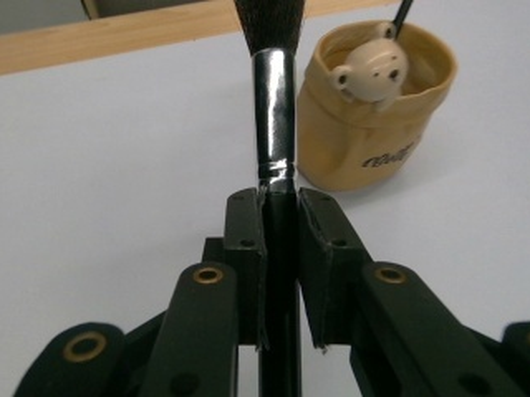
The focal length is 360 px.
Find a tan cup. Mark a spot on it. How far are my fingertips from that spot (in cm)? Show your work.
Where the fingertips would meet: pixel (273, 222), depth ≈ 11.4 cm
Tan cup: pixel (356, 141), depth ≈ 19.4 cm
Ahead = object depth − fingertip depth = 19.4 − 11.4 = 8.0 cm
Right of the fingertips ≈ 5.2 cm
Down from the fingertips ≈ -3.8 cm
Distance = √(ahead² + right² + down²) = √(8.0² + 5.2² + (-3.8)²) = 10.3 cm
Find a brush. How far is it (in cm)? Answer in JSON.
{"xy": [269, 17], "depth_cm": 9.6}
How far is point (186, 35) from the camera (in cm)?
36.0
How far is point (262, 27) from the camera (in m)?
0.10
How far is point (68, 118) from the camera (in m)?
0.27
